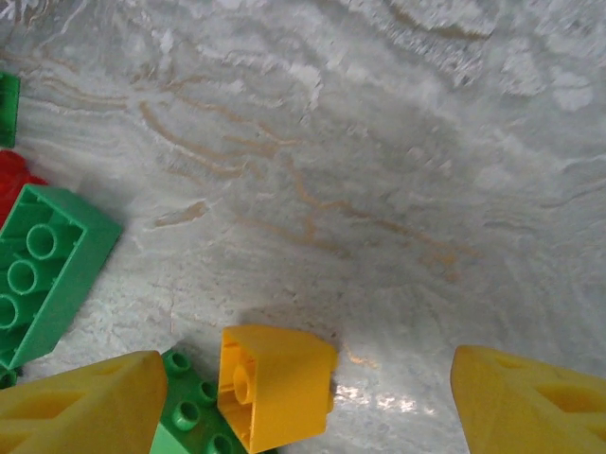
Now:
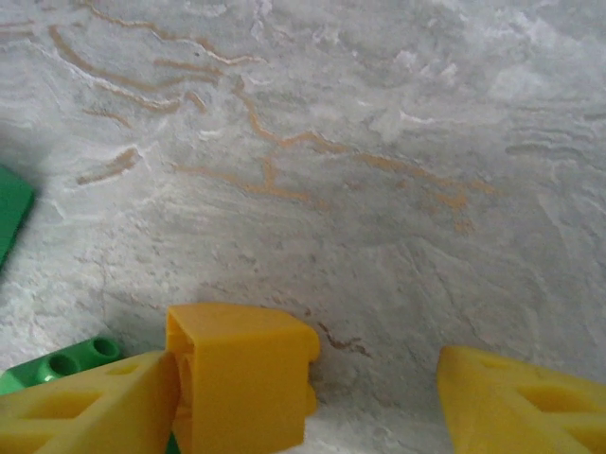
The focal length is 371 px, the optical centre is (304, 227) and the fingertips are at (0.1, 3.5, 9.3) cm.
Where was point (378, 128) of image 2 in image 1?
[392, 202]
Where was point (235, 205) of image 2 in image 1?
[281, 251]
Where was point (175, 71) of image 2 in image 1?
[240, 146]
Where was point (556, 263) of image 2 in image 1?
[516, 308]
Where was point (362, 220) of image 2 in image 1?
[378, 269]
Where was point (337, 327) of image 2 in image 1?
[355, 347]
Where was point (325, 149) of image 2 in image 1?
[352, 214]
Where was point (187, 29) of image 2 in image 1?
[251, 115]
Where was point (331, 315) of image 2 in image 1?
[351, 337]
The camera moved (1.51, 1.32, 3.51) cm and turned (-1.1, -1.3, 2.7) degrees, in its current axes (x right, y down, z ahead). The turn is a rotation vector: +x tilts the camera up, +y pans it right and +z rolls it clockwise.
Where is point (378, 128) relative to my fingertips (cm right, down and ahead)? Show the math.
Same point in image 1: (392, 202)
Lens distortion: small
With the camera's turn undone = (392, 202) rotated by (1.1, 1.3, -2.7) degrees = (400, 190)
Shift in y = 190 − 128 = 62 px
Pixels from centre = 190 − 227 = -37 px
Depth = (focal length × move down − pixels from centre × move ahead) / shift = (371 × 1.32 − (-37) × 3.51) / 62 = (489.72 − (-129.87)) / 62 = 619.59 / 62 = 10.0 cm
Right of the camera = (x − centre x) × depth / focal length = (378 − 304) × 10.0 / 371 = 2.0 cm
Down from the camera = (y − centre y) × depth / focal length = (128 − 227) × 10.0 / 371 = -2.7 cm
Offset = (right, down, depth) − fingertips = (2.0, -2.7, 10.0) − (0.1, 3.5, 9.3) = (1.9, -6.2, 0.7) cm
Would the fingertips close on that exact spot? no
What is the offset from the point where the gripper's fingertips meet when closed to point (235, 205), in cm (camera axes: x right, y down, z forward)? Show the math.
Same point in image 1: (281, 251)
Lens distortion: small
With the camera's turn undone = (281, 251) rotated by (1.1, 1.3, -2.7) degrees = (290, 245)
Shift in x = 290 − 235 = 55 px
Pixels from centre = 290 − 304 = -14 px
Depth = (focal length × move right − pixels from centre × move ahead) / shift = (371 × 1.51 − (-14) × 3.51) / 55 = (560.21 − (-49.14)) / 55 = 609.35 / 55 = 11.1 cm
Right of the camera = (x − centre x) × depth / focal length = (235 − 304) × 11.1 / 371 = -2.1 cm
Down from the camera = (y − centre y) × depth / focal length = (205 − 227) × 11.1 / 371 = -0.7 cm
Offset = (right, down, depth) − fingertips = (-2.1, -0.7, 11.1) − (0.1, 3.5, 9.3) = (-2.2, -4.2, 1.8) cm
Would the fingertips close on that exact spot? no
